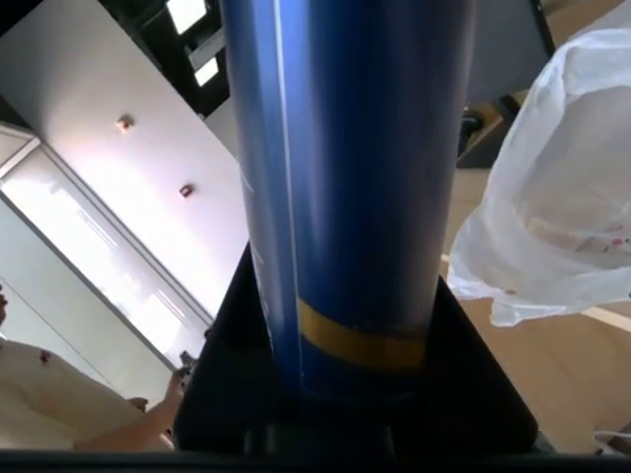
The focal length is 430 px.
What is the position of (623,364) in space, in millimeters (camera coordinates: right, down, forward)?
(859, 358, 1230)

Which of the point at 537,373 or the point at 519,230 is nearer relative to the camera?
the point at 519,230

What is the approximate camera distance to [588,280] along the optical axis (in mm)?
377

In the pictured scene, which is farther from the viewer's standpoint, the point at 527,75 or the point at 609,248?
the point at 527,75

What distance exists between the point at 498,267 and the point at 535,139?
156 millimetres

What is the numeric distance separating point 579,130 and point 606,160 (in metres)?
0.04

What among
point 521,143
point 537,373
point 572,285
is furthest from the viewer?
point 537,373

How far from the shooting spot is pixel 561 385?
1244 mm

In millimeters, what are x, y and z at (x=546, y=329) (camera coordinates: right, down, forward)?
(640, 258, 1218)

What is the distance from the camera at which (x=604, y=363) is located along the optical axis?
4.028 ft

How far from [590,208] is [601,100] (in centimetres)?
11.8

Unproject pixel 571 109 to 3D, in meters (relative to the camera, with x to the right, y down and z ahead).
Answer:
(0.279, -0.139, 0.479)

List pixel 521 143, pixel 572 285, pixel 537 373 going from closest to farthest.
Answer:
1. pixel 572 285
2. pixel 521 143
3. pixel 537 373

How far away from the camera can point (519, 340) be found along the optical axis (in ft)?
4.02

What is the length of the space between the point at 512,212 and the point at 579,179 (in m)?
0.08

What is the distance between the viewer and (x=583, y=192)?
1.589 feet

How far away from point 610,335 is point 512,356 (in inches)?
10.50

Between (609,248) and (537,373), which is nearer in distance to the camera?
(609,248)

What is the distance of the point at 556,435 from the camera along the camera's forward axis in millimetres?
1288

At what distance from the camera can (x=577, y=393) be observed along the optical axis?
49.16 inches

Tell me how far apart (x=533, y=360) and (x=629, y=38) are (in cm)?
104.5

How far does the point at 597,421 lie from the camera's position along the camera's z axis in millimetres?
1274

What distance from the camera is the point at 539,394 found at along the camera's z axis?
4.103 feet
